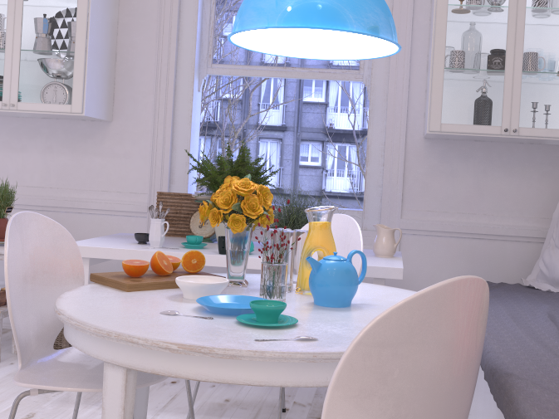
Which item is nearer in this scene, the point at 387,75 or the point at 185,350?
the point at 185,350

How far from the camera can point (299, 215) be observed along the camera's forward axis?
3558 mm

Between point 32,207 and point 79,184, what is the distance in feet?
1.01

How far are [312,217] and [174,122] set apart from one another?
2.29 metres

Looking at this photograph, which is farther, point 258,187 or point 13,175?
point 13,175

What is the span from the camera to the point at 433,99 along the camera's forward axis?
365 centimetres

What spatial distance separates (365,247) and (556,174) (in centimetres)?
113

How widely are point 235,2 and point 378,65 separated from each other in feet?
3.11

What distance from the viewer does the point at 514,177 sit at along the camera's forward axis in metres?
3.99

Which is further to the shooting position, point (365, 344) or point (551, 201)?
point (551, 201)

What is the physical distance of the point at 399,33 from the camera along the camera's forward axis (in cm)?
405

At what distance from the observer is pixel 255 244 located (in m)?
3.80

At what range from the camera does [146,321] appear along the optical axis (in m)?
1.72

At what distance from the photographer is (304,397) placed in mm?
3302

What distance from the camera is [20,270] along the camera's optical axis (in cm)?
203

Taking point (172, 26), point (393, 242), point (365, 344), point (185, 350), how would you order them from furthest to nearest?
point (172, 26)
point (393, 242)
point (185, 350)
point (365, 344)

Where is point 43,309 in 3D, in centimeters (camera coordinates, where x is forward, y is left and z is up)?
(213, 66, -28)

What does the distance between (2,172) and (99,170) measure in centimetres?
59

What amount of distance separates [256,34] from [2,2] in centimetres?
206

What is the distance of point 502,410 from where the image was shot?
1.85 meters

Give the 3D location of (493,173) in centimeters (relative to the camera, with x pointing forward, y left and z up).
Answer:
(400, -118, 20)

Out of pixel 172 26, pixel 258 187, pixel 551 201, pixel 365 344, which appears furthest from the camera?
pixel 172 26

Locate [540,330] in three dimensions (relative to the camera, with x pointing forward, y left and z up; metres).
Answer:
(2.58, -0.92, -0.43)
